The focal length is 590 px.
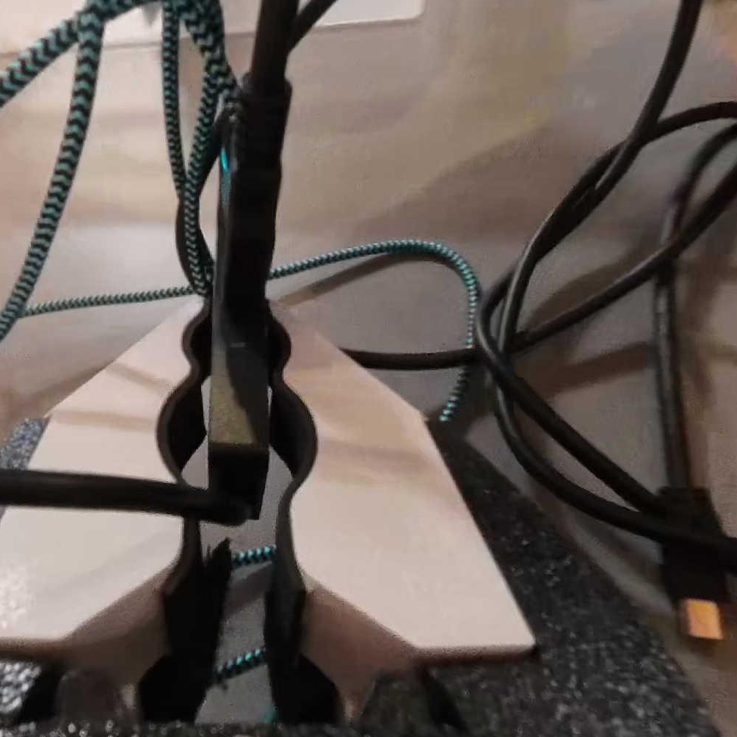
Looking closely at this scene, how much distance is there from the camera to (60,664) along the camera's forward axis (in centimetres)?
5.7

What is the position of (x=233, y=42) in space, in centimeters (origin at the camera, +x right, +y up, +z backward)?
(-6.8, 15.8, -27.8)

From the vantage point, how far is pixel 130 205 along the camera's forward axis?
0.227 meters

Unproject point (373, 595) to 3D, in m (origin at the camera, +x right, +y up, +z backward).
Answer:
(-0.001, -0.026, -0.071)

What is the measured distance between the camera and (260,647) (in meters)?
0.142

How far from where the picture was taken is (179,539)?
7.2cm

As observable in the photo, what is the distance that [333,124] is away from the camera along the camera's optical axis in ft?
0.796

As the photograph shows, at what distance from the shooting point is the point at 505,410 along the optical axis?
0.550 ft

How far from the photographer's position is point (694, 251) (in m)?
0.200

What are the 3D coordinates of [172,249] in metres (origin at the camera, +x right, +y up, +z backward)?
(-0.076, 0.045, -0.212)

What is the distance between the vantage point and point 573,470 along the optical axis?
166 millimetres

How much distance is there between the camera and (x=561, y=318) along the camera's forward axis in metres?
0.183
